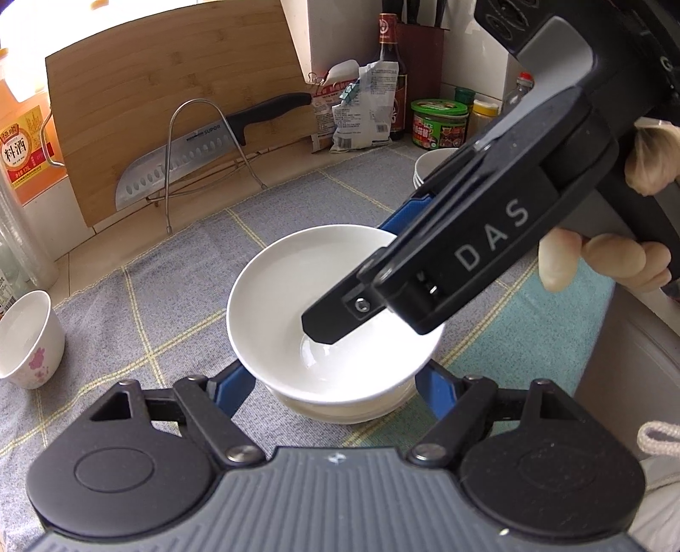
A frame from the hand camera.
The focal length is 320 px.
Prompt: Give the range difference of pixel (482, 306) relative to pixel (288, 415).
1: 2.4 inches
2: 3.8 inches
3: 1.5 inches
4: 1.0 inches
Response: 1: 2.4 inches

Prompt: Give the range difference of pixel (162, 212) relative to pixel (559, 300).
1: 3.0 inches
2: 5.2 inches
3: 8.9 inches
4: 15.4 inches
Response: 2: 5.2 inches

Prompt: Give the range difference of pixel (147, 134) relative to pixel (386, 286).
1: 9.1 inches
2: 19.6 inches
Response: 1: 9.1 inches

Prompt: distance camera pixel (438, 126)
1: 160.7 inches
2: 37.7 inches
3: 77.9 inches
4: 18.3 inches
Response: 4: 18.3 inches

